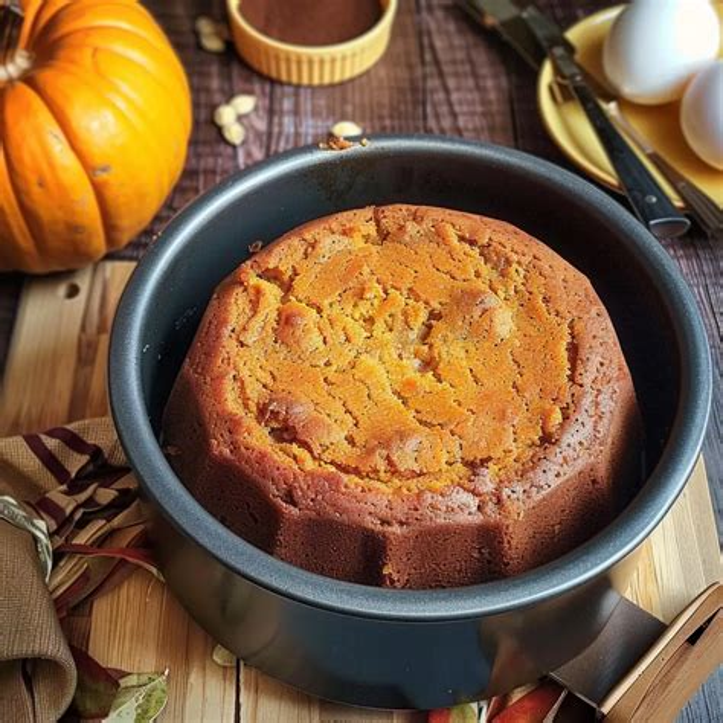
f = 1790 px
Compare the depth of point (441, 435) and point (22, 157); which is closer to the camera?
point (441, 435)

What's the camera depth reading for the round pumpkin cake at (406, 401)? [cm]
65.9 cm

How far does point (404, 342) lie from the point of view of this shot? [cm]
67.7 cm

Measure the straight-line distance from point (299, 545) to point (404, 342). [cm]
8.9 cm

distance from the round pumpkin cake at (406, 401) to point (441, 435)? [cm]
2.0 cm

